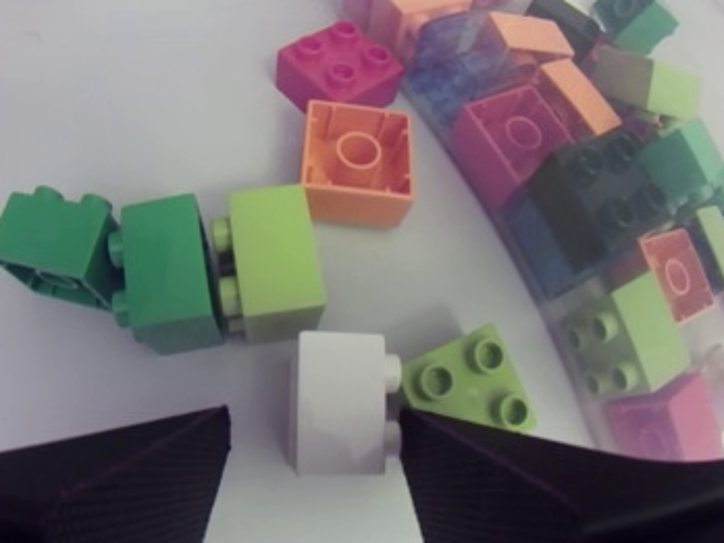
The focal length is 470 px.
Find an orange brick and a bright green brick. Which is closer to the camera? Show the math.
Orange brick: pixel (354, 148), depth ≈ 13.5 cm
Bright green brick: pixel (50, 236), depth ≈ 10.2 cm
Compare the depths: 10.2 < 13.5
Answer: bright green brick
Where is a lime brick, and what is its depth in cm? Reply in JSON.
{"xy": [618, 346], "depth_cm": 11.8}
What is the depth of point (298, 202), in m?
0.112
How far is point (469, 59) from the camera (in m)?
0.126
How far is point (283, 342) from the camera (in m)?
0.132
